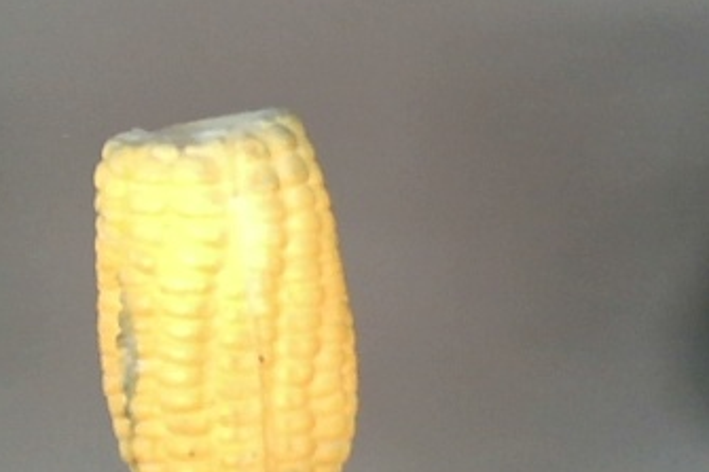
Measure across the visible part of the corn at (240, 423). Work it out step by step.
Physical span ≈ 3.8 cm
Edges: (117, 436), (353, 412)
Span in pixels = √((353 − 117)² + (436 − 412)²) = 237 px
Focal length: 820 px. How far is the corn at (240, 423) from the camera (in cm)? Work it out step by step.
Distance from the camera = focal length × physical span / span in pixels = 820 × 3.8 / 237 = 13.1 cm
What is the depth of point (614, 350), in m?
0.54
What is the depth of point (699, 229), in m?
0.51
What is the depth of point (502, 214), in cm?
50.6
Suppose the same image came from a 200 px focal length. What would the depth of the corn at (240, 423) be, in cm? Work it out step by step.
Distance from the camera = focal length × physical span / span in pixels = 200 × 3.8 / 237 = 3.2 cm
